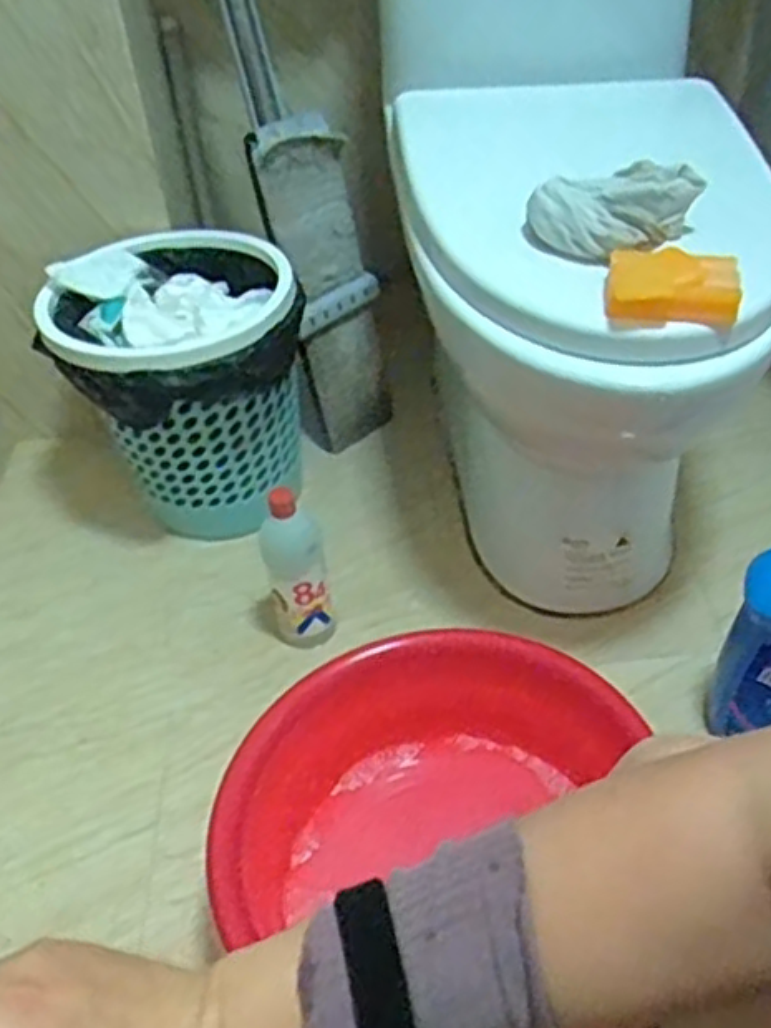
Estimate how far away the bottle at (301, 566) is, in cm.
99.4
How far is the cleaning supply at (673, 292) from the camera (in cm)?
74.9
